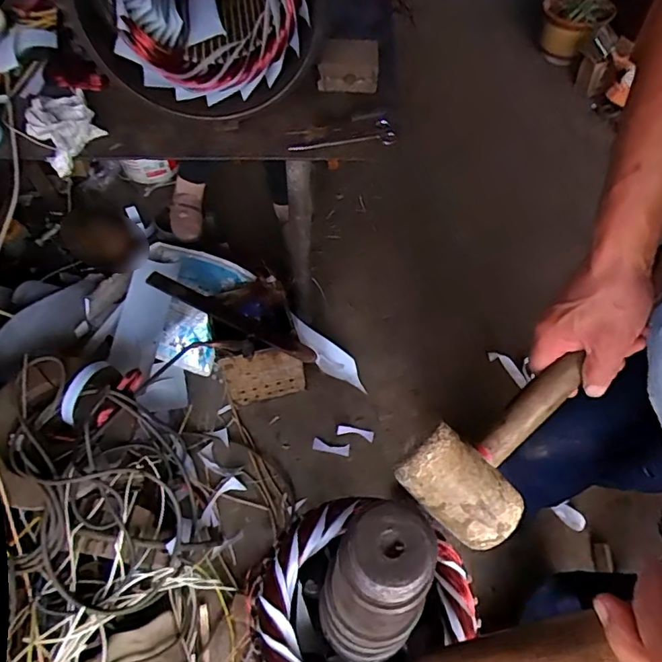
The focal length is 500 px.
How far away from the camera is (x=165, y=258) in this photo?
4.451 feet

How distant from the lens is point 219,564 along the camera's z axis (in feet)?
3.534

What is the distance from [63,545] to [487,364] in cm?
102.9

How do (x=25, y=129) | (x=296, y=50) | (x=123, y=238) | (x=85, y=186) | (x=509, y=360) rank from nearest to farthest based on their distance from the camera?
(x=296, y=50) < (x=25, y=129) < (x=509, y=360) < (x=123, y=238) < (x=85, y=186)

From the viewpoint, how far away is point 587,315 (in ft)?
1.291

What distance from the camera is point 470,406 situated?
1256 millimetres

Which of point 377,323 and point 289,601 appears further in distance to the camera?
point 377,323

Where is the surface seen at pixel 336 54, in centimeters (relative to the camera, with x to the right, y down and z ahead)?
(0.9, -50.5, 91.8)

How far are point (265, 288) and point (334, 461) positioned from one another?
1.461 feet

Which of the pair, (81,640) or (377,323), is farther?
(377,323)

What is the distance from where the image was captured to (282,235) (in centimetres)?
157.1

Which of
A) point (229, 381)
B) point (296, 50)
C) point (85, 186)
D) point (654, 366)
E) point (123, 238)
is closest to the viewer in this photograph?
point (654, 366)

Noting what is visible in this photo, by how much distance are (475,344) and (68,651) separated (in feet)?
3.714

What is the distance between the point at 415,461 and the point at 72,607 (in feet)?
2.674

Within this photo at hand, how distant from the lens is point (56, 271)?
1.464m

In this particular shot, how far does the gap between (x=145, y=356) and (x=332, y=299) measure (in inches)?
20.72

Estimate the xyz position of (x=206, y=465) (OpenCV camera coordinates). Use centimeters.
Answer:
(-29.6, 31.8, 119.0)

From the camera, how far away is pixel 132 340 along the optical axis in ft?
4.129

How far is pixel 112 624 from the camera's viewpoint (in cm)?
95.1

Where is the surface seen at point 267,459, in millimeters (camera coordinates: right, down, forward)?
(-153, 310, 1207)

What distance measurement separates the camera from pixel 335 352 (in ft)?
4.345

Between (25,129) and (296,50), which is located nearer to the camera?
(296,50)

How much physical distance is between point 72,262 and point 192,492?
81.3 cm
